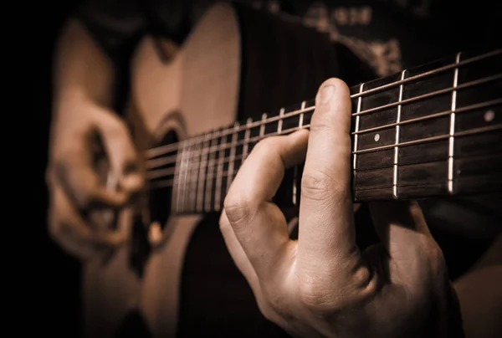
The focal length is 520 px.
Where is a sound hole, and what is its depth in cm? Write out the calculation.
Position in the image: (161, 181)
Edges: (154, 230), (167, 132)
Size in the image = sqrt((167 - 154)**2 + (230 - 132)**2) = 99 px
True size ~ 10.0 cm
Distance = focal length * true size / size in the image = 520 * 10.0 / 99 = 52.5 cm
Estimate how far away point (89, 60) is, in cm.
67.7
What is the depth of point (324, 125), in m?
0.30
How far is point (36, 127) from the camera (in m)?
0.71
